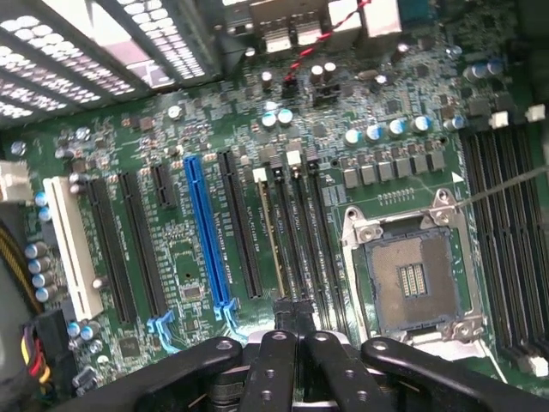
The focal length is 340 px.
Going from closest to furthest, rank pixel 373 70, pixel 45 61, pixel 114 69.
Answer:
pixel 45 61 → pixel 114 69 → pixel 373 70

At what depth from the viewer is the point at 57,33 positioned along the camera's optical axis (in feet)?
0.41

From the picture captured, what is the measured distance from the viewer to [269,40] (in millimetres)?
188

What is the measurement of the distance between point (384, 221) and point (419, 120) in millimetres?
62

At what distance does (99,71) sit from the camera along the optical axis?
16.1 cm

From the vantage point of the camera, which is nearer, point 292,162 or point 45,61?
point 45,61

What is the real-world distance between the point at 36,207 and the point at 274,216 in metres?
0.15

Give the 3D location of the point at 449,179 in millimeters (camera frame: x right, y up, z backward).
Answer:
(107, 19, -205)

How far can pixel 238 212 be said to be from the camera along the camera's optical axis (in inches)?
7.81

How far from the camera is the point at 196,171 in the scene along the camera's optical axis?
0.651ft

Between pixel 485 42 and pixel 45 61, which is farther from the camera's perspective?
pixel 485 42

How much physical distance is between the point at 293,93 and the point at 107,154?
0.12 metres

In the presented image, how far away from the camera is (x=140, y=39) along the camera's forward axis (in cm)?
14.0

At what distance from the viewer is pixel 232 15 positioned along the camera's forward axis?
17.2 centimetres

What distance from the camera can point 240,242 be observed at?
198 millimetres

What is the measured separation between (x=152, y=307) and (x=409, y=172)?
175 millimetres

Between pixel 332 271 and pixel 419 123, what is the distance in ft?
0.33

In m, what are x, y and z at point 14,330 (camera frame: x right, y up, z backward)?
(-0.154, -0.072, -0.199)

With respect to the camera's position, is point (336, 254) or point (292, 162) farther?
point (336, 254)

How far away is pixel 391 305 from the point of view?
20.7 centimetres

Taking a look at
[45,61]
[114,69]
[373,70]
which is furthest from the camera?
[373,70]

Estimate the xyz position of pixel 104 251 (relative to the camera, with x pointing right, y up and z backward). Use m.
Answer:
(-0.102, -0.025, -0.202)

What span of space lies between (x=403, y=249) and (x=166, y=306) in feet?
0.50
